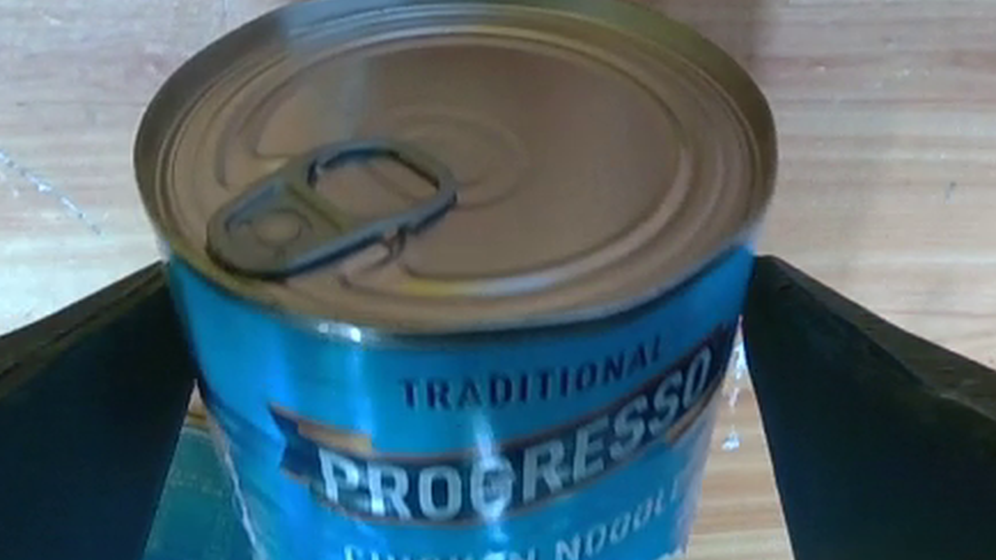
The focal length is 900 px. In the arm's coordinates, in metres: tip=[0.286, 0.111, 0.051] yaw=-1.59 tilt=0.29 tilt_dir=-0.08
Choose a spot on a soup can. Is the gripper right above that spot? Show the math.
Soup can: at (455, 207)
Where the gripper would land: (473, 279)
Gap right in the image ≈ -0.002 m
Gap up in the image ≈ 0.036 m
Image right, in the arm's axes = (cos(yaw), sin(yaw)) = (cos(-1.59), sin(-1.59)) = (-0.019, -1.000)
Image up, in the arm's axes = (-sin(yaw), cos(yaw)) = (1.000, -0.019)
Move = gap right · image right + gap up · image up = -0.002 · (-0.019, -1.000) + 0.036 · (1.000, -0.019) = (0.036, 0.001) m
Goal = tip + move = (0.286, 0.111) + (0.036, 0.001) = (0.322, 0.112) m
Distance to move = √(0.036² + 0.001²) = 0.036 m
Lined up (within 0.02 m)? 0.036 ≥ 0.02, so no
